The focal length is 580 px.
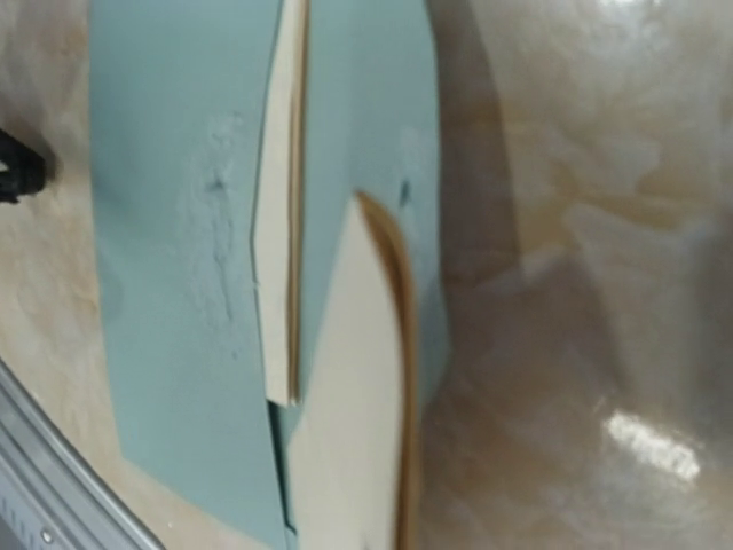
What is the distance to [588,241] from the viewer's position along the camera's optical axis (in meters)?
0.117

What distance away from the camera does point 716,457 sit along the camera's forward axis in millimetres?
111

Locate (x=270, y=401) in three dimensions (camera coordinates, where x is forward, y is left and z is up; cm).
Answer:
(17.4, 2.7, -3.8)

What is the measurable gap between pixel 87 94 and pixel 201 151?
6.5 centimetres

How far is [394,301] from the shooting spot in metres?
0.126

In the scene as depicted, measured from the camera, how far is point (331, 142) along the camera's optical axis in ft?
0.466

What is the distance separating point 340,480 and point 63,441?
188 mm

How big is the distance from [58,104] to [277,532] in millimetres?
178

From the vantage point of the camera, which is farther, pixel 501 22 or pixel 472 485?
pixel 472 485

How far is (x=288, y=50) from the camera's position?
0.467ft

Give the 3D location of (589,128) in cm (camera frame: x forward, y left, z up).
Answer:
(11.1, -4.6, 3.0)

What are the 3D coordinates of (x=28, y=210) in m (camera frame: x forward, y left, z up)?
(0.236, 0.147, 0.029)

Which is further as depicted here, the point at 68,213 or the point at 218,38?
the point at 68,213

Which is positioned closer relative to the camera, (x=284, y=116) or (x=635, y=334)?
(x=635, y=334)

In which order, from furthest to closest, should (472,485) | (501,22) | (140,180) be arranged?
1. (140,180)
2. (472,485)
3. (501,22)

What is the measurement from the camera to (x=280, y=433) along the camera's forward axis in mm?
175

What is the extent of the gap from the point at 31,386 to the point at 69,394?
4.1 centimetres

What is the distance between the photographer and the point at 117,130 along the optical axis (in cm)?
18.7

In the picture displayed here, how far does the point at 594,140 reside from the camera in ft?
0.365

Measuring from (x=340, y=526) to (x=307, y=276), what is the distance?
6.8 centimetres

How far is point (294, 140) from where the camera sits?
14.7cm

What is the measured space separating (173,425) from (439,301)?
0.400 feet

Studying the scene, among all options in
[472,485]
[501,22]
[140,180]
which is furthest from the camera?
[140,180]
